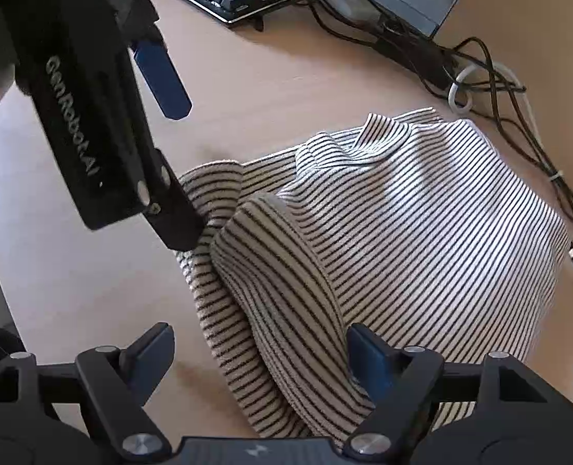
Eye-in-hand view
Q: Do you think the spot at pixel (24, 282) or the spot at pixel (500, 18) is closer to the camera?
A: The spot at pixel (24, 282)
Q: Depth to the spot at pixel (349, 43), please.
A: Approximately 44.3 cm
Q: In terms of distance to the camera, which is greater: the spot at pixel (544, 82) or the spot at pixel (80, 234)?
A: The spot at pixel (544, 82)
